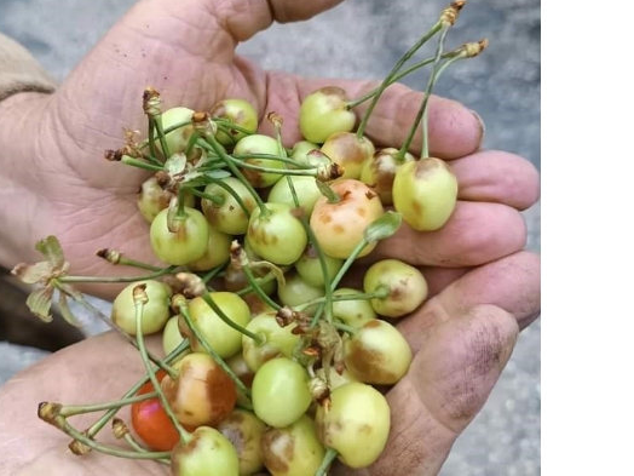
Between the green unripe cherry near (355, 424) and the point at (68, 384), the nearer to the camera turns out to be the green unripe cherry near (355, 424).
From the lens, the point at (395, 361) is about 13 in away.
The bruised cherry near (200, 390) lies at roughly 13 in from the camera.
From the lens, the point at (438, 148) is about 14 in away.
